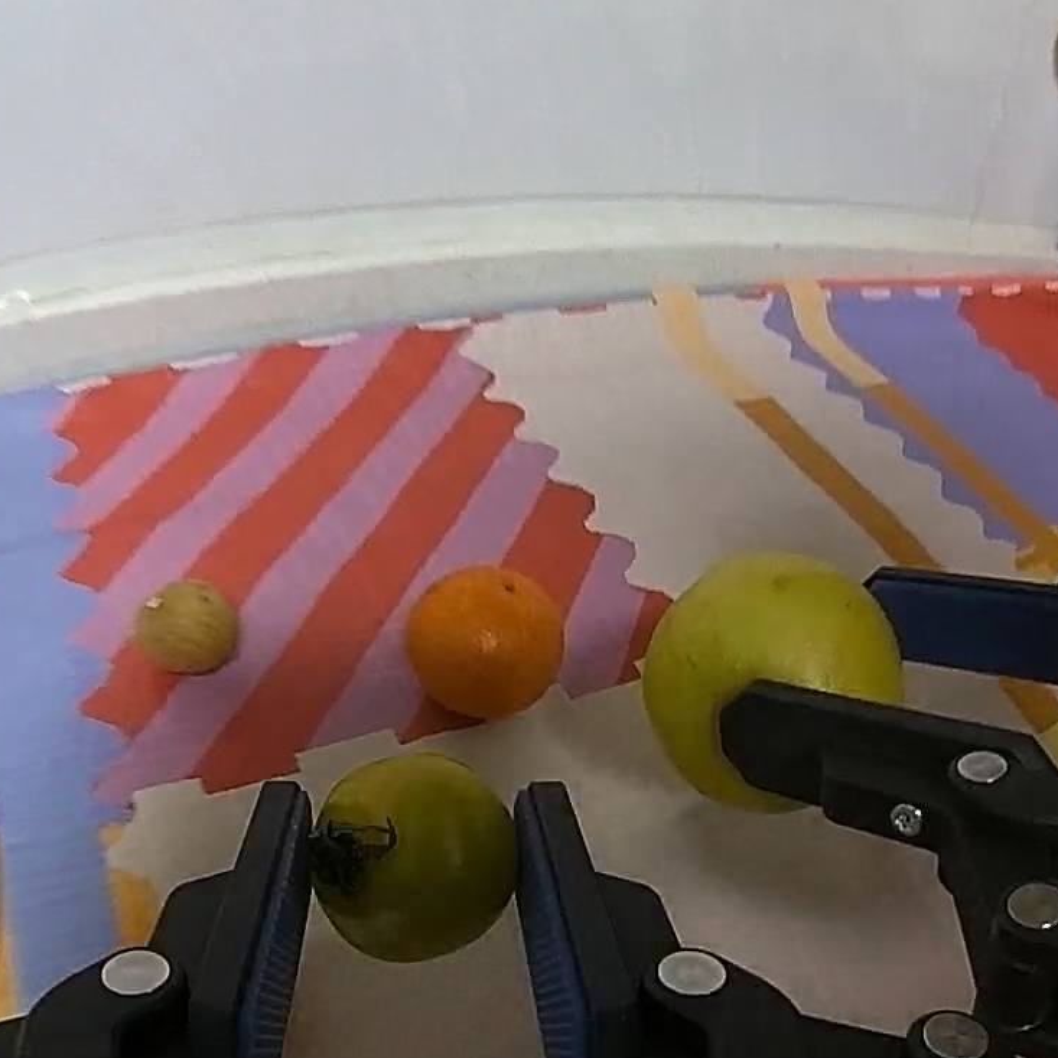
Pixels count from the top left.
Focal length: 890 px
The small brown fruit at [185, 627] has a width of 1 inch.
